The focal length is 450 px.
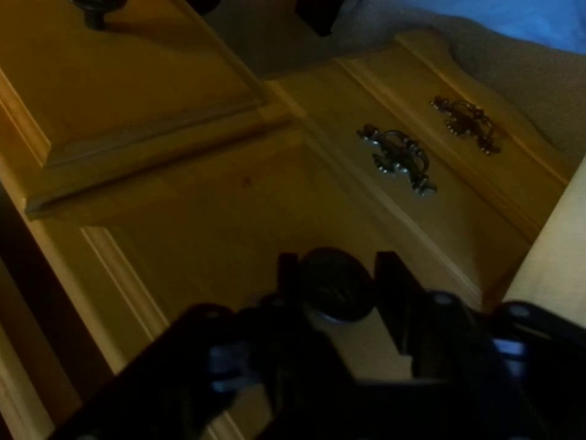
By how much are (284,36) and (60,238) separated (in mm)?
845

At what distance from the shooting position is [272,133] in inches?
9.94

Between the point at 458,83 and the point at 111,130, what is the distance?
1.838ft

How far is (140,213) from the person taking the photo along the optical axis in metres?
0.197

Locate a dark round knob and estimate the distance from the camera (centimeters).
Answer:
(335, 289), 17.5 centimeters

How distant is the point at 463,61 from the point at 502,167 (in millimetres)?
241

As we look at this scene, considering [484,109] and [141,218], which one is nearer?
[141,218]

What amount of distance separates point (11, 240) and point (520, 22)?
33.9cm

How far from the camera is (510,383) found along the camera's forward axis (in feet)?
0.292

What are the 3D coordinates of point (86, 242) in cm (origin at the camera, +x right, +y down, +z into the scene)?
(-8.7, 1.0, 18.3)

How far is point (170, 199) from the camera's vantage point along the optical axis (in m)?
0.207

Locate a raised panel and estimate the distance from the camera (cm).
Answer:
(127, 68), 22.2 cm

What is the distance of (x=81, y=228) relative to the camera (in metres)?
0.185

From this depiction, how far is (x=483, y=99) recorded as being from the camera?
2.094ft

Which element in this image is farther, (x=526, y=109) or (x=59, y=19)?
(x=526, y=109)

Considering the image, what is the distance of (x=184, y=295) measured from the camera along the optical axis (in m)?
0.183

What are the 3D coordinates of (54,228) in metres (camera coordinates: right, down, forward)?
(-0.101, 0.004, 0.181)

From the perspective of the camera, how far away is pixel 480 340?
0.103 m

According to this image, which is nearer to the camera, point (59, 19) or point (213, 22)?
point (59, 19)
